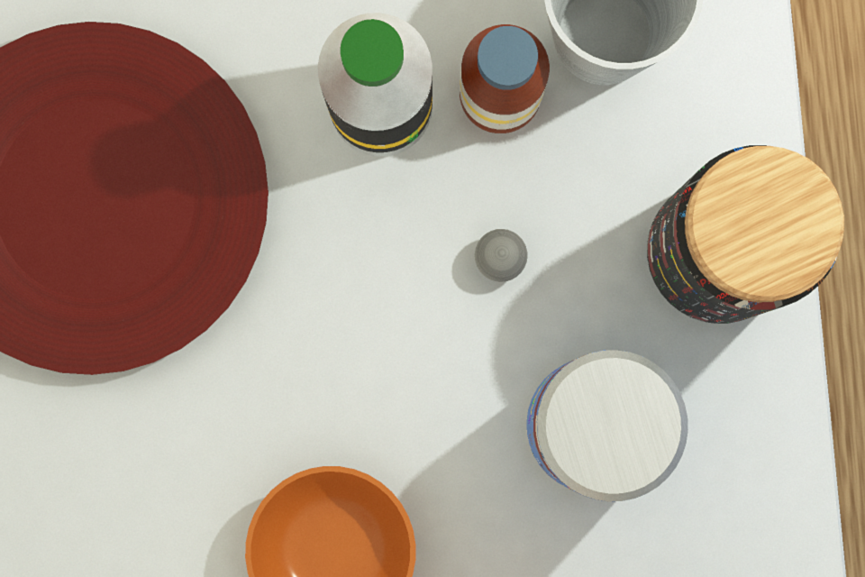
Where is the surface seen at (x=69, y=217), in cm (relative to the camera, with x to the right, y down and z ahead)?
(-20.0, -3.9, 98.5)

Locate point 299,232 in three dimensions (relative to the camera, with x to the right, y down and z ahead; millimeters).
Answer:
(-74, -31, 988)

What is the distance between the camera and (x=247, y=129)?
0.978 metres

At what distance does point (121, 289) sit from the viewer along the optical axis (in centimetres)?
98.2

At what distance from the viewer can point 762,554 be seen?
97.5 cm

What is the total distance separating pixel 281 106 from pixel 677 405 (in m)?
0.285

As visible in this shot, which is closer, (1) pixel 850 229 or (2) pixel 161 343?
(2) pixel 161 343

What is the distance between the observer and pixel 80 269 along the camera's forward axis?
983 millimetres

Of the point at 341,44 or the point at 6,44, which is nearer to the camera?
the point at 341,44

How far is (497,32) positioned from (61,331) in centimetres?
29.1

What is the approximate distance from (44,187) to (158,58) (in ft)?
0.311

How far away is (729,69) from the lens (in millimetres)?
995

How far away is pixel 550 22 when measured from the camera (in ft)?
2.921

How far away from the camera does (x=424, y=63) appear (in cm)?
88.4

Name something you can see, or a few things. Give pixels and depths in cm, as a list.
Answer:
- ball [501,255]: 95.8 cm
- bottle [503,78]: 89.1 cm

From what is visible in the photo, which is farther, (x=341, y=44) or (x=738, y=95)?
(x=738, y=95)

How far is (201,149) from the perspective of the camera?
0.983m

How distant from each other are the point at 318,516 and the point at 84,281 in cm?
18.2
